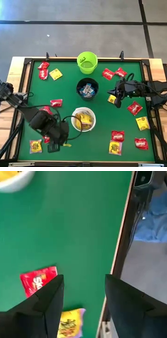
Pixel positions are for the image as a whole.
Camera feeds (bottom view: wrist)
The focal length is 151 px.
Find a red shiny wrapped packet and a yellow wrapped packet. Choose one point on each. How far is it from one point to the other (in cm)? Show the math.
Red shiny wrapped packet: at (37, 280), depth: about 29.4 cm
Yellow wrapped packet: at (71, 323), depth: about 31.2 cm
Offset in the image plane: about 11.4 cm
Depth offset = 31.2 - 29.4 = 1.8 cm
Straight-line distance = sqrt(offset in the image plane^2 + depth offset^2) = sqrt(11.4^2 + 1.8^2) = 11.5 cm
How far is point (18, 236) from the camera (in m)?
0.28
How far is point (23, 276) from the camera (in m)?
0.29
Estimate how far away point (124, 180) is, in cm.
29.0
